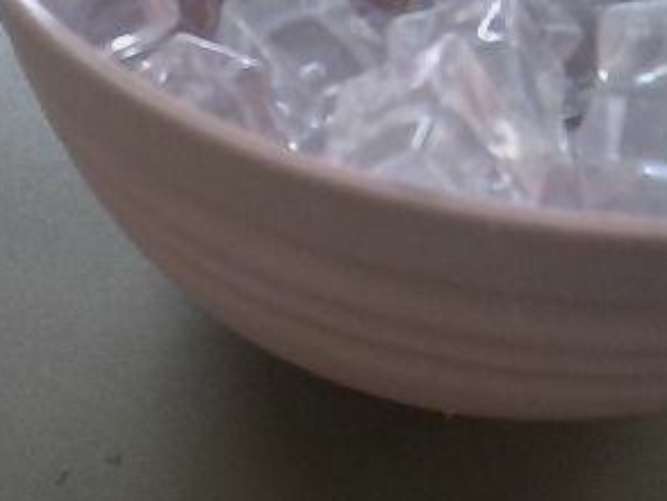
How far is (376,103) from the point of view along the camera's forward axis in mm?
171

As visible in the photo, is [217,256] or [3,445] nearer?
[217,256]

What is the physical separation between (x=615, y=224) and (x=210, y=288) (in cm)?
6.6

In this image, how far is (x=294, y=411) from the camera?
217 millimetres

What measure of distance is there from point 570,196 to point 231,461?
84 mm

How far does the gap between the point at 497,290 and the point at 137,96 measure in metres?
0.05

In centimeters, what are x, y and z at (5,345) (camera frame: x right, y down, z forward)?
(-7.1, 2.0, 22.2)

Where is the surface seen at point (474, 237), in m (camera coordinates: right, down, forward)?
(0.016, -0.001, 0.125)

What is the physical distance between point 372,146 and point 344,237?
36 millimetres

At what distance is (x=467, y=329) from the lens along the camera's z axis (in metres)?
0.14

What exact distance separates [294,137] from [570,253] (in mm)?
61

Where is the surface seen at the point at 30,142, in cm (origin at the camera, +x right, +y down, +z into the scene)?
(-7.7, -2.8, 26.7)

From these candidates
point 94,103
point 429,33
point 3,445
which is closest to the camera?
point 94,103

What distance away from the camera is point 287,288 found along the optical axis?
148 mm

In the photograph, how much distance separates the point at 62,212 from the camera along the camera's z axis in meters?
0.25

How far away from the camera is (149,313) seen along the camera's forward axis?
0.761 ft

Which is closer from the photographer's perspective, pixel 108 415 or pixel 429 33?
pixel 429 33

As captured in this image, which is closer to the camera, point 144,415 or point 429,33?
point 429,33

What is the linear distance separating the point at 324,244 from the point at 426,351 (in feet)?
0.08

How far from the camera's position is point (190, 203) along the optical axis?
14.3cm

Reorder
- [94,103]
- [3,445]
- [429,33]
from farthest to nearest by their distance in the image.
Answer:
[3,445] > [429,33] > [94,103]

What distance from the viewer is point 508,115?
0.572ft

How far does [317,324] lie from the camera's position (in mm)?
153
